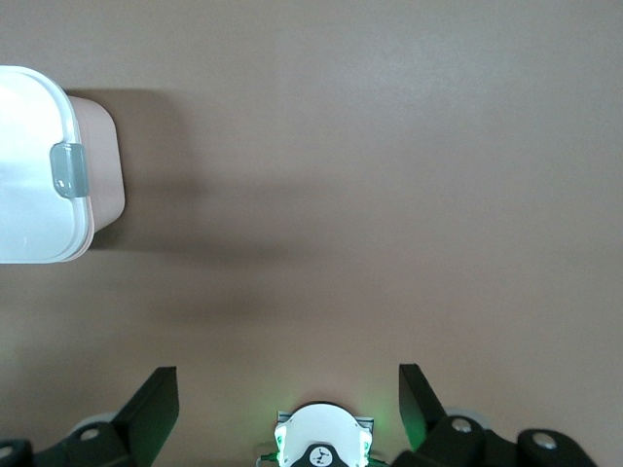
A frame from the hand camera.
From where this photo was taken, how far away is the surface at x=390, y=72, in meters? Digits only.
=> 0.545
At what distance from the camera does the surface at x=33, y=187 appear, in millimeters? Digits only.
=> 461
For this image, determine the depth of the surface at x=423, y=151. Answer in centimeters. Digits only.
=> 57.4
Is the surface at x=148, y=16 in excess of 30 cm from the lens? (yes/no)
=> Yes.
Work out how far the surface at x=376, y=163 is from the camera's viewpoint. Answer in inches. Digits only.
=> 23.0
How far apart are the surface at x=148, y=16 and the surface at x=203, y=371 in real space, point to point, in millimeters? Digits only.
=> 605
